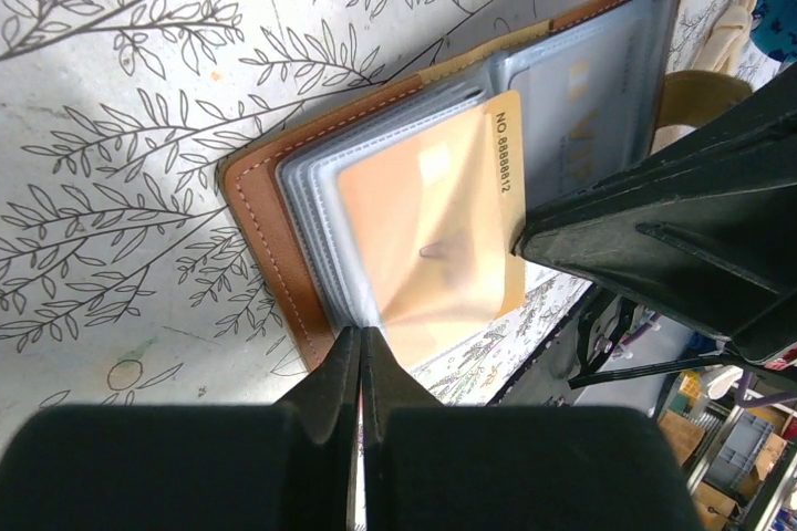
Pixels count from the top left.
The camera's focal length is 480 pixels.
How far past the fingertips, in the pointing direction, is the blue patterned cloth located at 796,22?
The blue patterned cloth located at 796,22 is 23.7 cm ahead.
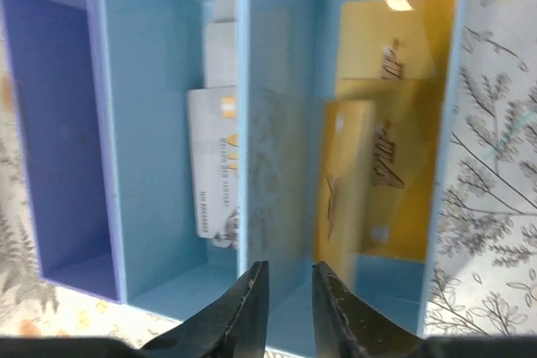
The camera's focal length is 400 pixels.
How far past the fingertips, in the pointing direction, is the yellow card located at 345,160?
The yellow card located at 345,160 is 6.1 cm ahead.
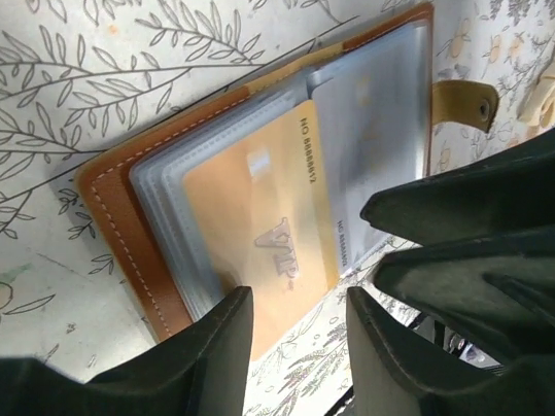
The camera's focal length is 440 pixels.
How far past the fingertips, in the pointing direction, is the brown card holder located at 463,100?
The brown card holder located at 463,100 is 10.0 cm ahead.
